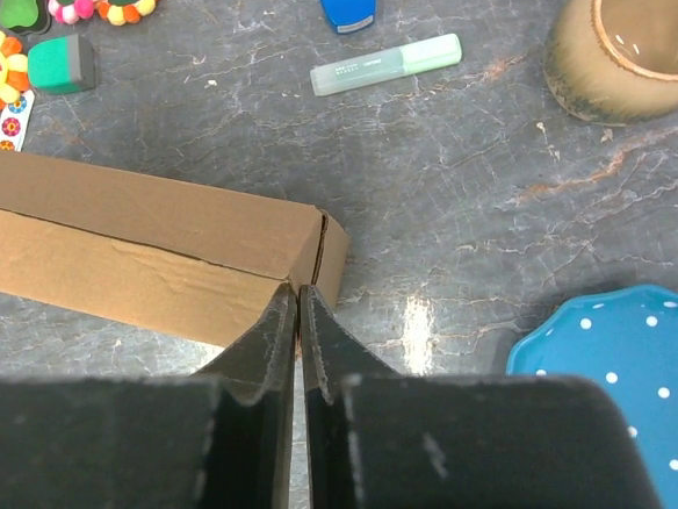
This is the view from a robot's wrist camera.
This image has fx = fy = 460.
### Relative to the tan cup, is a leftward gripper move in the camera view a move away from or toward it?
away from

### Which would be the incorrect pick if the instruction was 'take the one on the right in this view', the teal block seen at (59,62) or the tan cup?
the teal block

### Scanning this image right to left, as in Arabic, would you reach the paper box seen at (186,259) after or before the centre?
after

